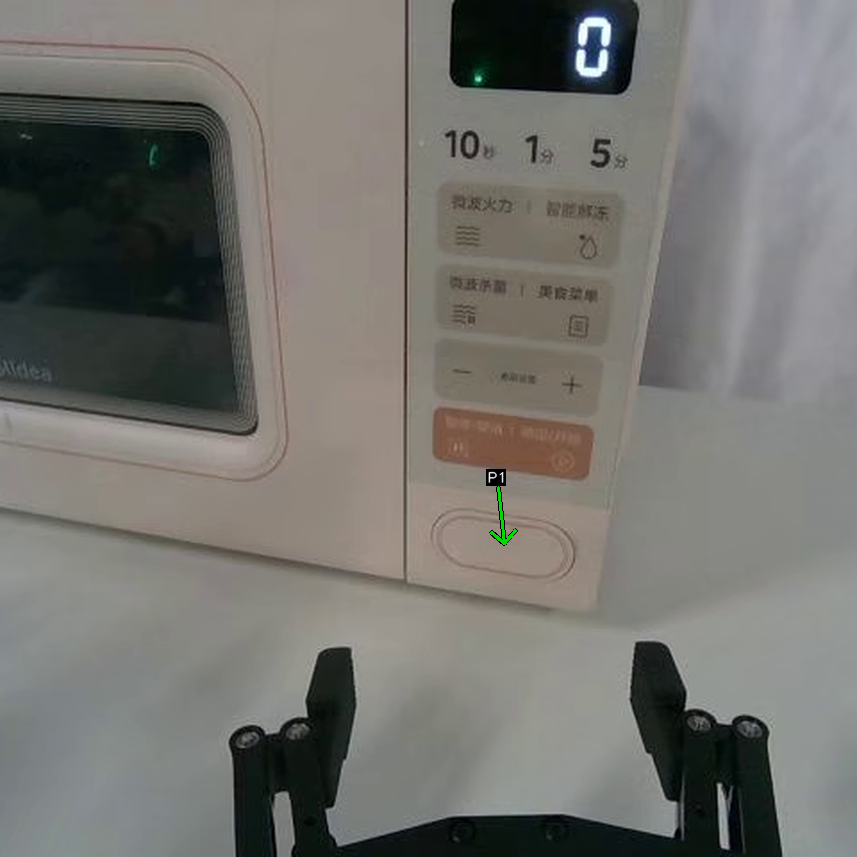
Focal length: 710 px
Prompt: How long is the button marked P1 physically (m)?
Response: The physical length of the button marked P1 comes to roughly 0.058 m.

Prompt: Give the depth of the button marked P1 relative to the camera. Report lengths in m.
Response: The button marked P1 appears at a camera distance of 0.280 m.

